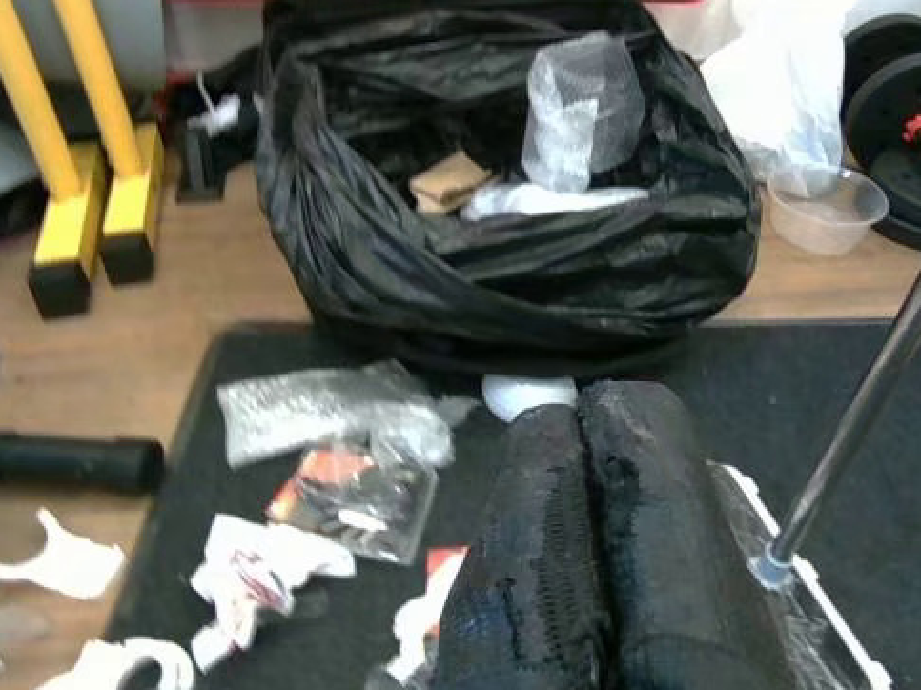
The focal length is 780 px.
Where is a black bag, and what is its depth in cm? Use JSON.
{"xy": [382, 82], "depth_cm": 81.5}
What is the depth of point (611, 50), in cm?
83.8
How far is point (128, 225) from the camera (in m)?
0.936
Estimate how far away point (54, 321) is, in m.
0.886
